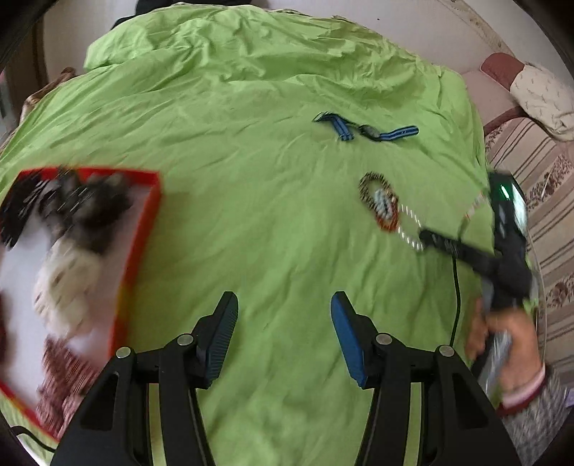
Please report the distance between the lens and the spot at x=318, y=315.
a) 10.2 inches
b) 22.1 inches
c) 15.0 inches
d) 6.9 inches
d
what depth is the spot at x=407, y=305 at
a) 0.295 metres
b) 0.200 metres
b
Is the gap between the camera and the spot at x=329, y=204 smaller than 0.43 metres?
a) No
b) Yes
b
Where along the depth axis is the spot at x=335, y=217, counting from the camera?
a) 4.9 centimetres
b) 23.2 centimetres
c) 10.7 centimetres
b
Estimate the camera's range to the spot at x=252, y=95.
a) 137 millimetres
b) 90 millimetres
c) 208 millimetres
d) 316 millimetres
d
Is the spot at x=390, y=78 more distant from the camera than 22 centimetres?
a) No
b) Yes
b
